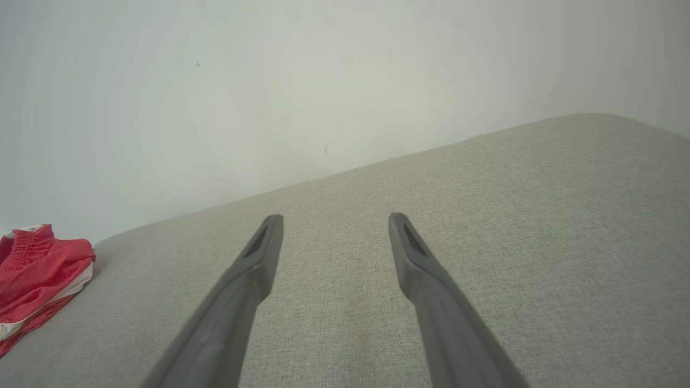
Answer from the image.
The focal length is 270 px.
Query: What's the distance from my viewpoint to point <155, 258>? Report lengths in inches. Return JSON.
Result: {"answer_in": 15.0}
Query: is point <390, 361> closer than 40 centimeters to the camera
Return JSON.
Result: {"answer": true}
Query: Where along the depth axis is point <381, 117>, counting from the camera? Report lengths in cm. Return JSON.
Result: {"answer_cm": 56.8}
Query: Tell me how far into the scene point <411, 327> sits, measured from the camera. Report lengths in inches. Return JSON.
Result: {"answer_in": 7.4}
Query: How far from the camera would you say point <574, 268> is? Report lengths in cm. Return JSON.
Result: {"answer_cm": 18.7}
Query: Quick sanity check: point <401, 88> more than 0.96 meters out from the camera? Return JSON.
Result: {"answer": false}
